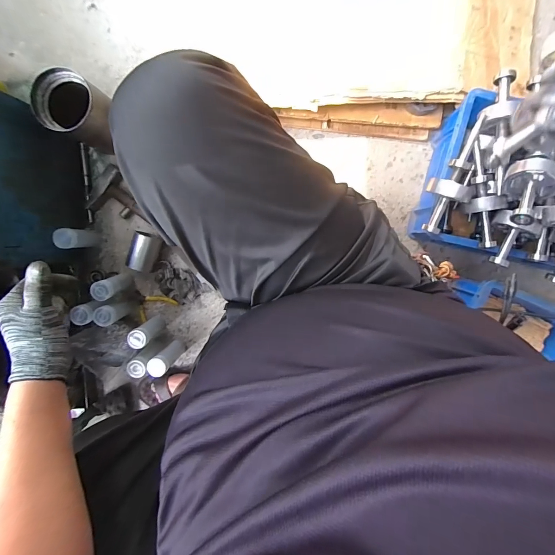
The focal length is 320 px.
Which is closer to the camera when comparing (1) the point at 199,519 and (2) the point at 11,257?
(1) the point at 199,519

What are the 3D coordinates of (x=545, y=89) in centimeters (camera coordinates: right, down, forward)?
(32.6, -22.8, 36.9)

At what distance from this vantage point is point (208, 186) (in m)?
0.282

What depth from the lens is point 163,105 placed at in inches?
9.98

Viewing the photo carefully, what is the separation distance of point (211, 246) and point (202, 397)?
0.147 metres

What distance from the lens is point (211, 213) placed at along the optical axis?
29.8 centimetres

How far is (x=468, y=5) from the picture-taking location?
0.626m

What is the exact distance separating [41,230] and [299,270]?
0.625 metres

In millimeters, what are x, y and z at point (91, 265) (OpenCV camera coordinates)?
(-463, -32, 797)

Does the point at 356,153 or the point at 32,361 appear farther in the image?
the point at 356,153

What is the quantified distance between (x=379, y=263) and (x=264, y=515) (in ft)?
0.850

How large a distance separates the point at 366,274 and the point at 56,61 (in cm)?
87.0

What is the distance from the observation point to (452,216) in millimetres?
742

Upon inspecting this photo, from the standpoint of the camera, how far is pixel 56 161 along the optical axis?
68.3 centimetres

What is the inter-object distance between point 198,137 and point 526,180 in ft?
1.785

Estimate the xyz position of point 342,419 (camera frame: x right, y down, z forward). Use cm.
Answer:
(4.5, 9.7, 22.1)

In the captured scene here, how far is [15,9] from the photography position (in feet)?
2.441

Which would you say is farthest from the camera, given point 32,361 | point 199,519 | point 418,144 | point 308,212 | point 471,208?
point 418,144

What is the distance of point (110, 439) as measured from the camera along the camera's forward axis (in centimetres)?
45.0

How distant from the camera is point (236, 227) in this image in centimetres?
30.5

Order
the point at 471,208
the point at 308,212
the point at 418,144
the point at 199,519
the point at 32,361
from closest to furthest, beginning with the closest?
the point at 199,519 < the point at 308,212 < the point at 32,361 < the point at 471,208 < the point at 418,144

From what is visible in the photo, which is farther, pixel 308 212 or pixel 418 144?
pixel 418 144

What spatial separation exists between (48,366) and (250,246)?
0.935 ft
